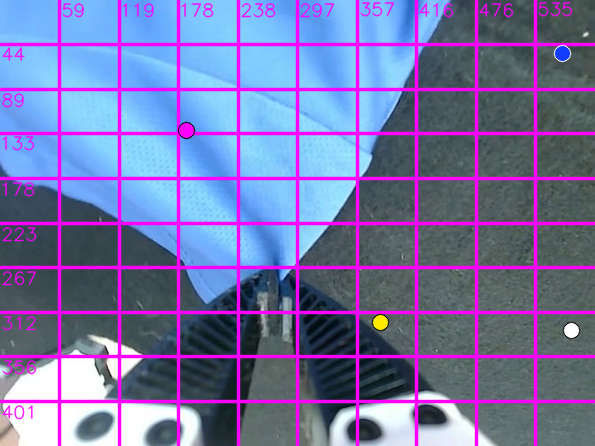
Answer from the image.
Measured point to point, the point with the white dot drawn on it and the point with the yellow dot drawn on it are 7.7 cm apart.
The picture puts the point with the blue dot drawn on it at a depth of 12.7 cm.
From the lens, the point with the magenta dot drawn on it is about 13.1 cm away.
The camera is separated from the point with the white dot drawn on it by 17.5 cm.
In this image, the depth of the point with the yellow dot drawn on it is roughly 18.4 cm.
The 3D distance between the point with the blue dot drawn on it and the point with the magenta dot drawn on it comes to 11.6 cm.
